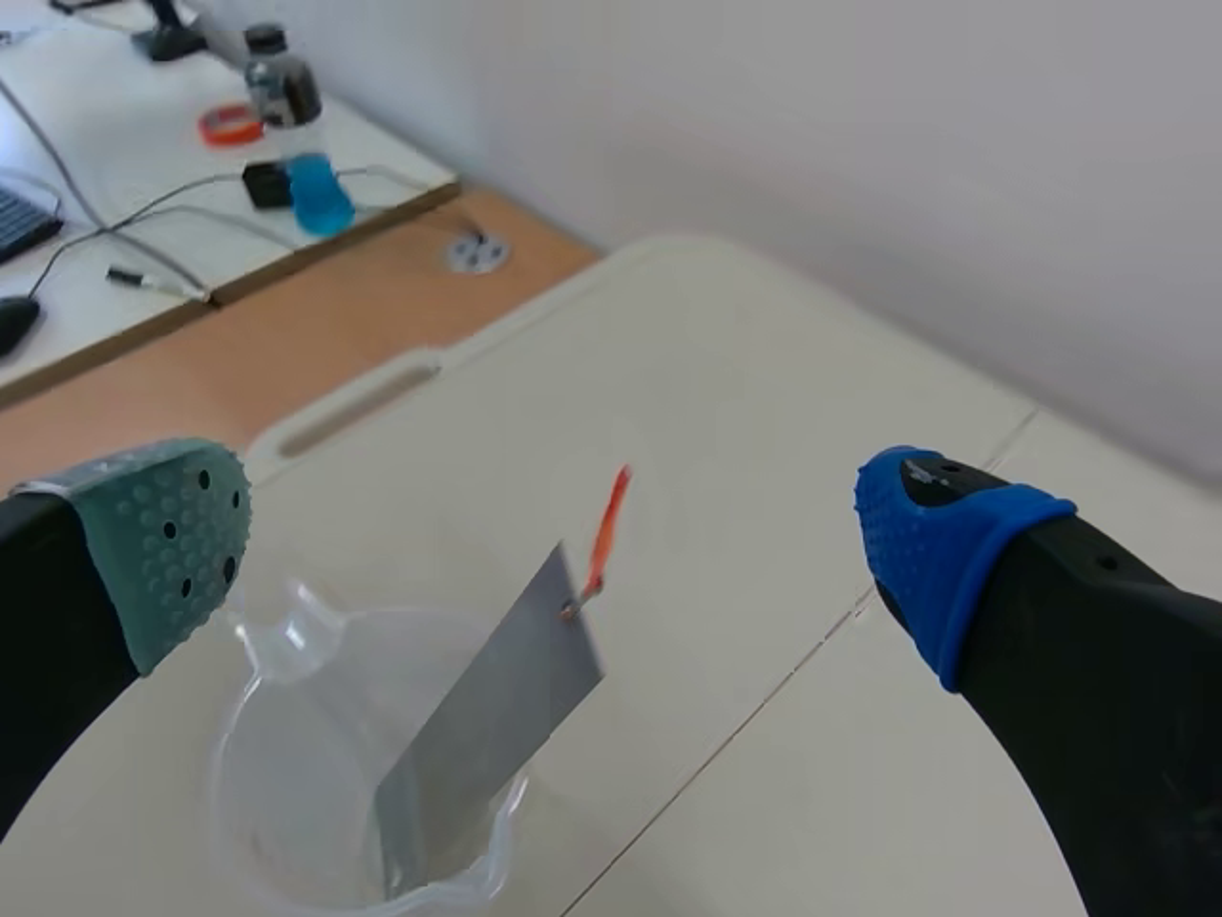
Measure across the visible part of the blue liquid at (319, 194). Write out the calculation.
Real size ≈ 6.1 cm
Edge pixels: (293, 203), (342, 187)
Size in pixels = √((342 − 293)² + (203 − 187)²) = 52 px
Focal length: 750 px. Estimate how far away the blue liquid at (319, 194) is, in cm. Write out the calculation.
Distance from the camera = focal length × real size / size in pixels = 750 × 6.1 / 52 = 88.0 cm
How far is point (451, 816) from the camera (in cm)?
23.6
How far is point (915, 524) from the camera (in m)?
0.097
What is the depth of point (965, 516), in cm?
8.9
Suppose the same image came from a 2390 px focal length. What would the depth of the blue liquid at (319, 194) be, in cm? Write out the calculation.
Distance from the camera = focal length × real size / size in pixels = 2390 × 6.1 / 52 = 280.4 cm
